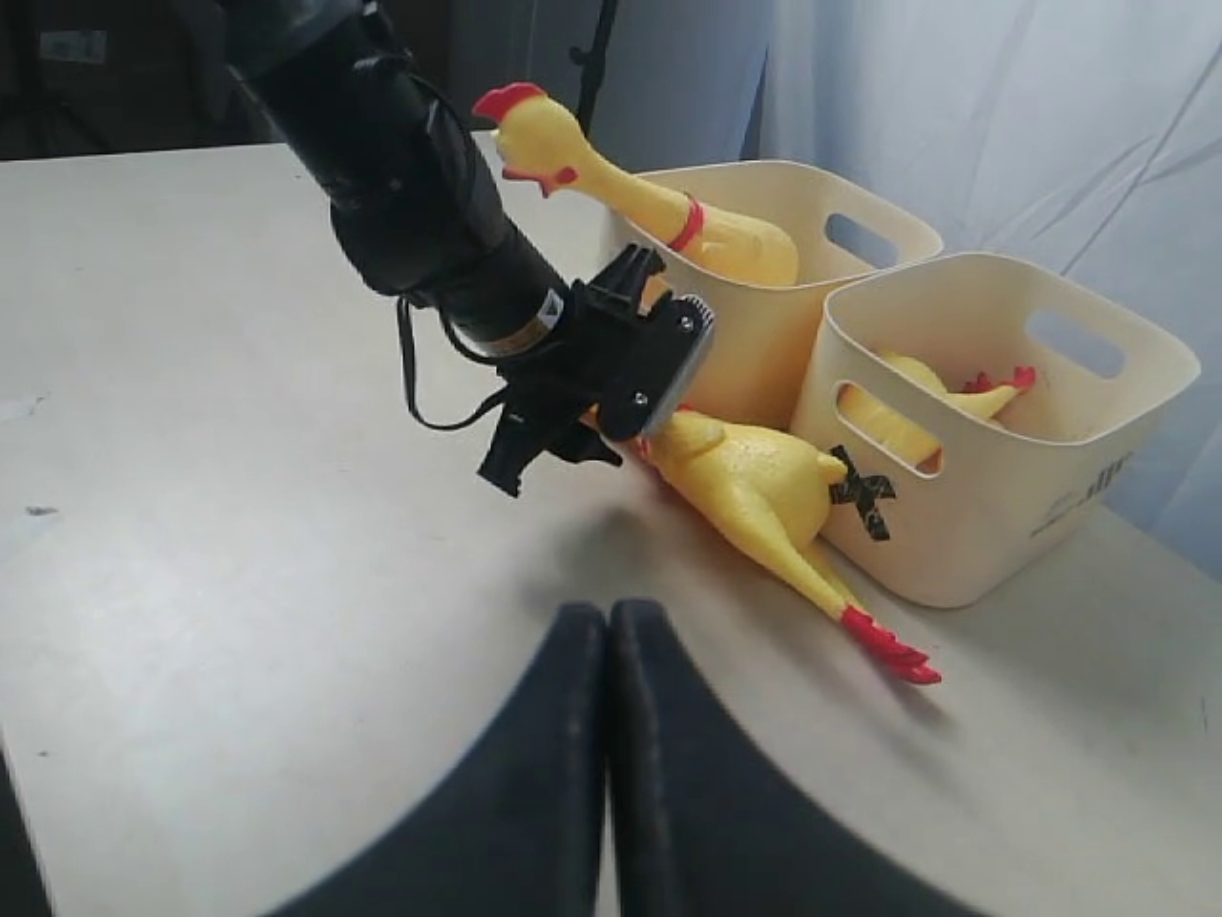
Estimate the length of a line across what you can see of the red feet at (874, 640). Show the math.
Physical span ≈ 6.1 cm
Edge pixels: (842, 618), (935, 681)
Span in pixels = √((935 - 842)² + (681 - 618)²) = 112 px
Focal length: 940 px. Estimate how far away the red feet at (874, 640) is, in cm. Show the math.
Depth = focal length · physical span / span in pixels = 940 · 6.1 / 112 = 51.2 cm
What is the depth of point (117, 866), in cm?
38.2
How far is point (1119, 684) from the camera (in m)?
0.561
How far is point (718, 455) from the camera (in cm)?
56.2
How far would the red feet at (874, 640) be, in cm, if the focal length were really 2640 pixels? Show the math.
Depth = focal length · physical span / span in pixels = 2640 · 6.1 / 112 = 143.8 cm
